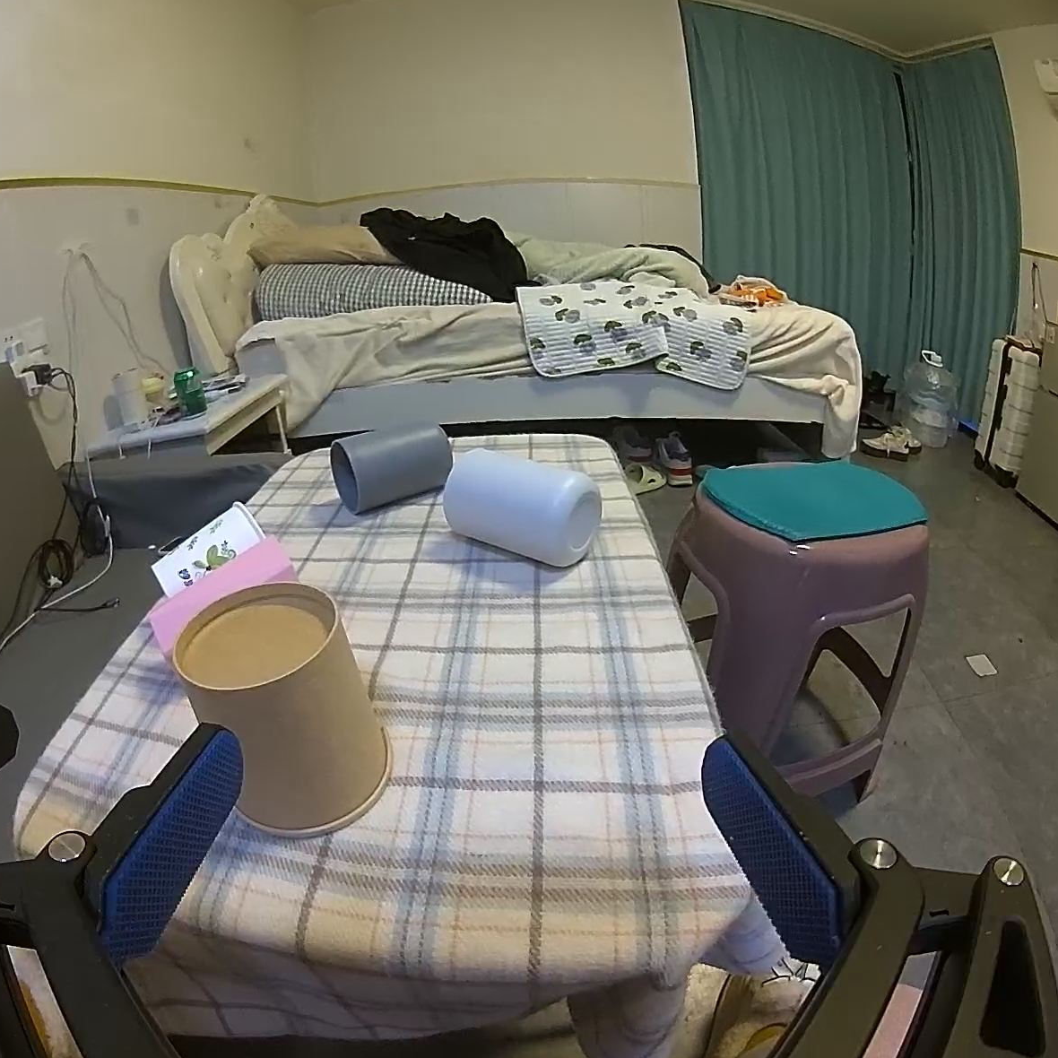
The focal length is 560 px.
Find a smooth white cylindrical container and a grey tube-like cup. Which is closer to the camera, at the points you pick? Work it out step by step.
Smooth white cylindrical container: pixel (517, 505), depth ≈ 38.2 cm
Grey tube-like cup: pixel (377, 468), depth ≈ 48.3 cm
Comparison: 38.2 < 48.3
Closer to the camera: smooth white cylindrical container
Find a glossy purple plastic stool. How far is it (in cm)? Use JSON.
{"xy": [786, 602], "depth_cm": 50.9}
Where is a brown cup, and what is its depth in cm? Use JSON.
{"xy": [263, 663], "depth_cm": 20.6}
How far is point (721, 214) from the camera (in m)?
2.393
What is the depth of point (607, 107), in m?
2.118
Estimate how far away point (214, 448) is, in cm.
114.6
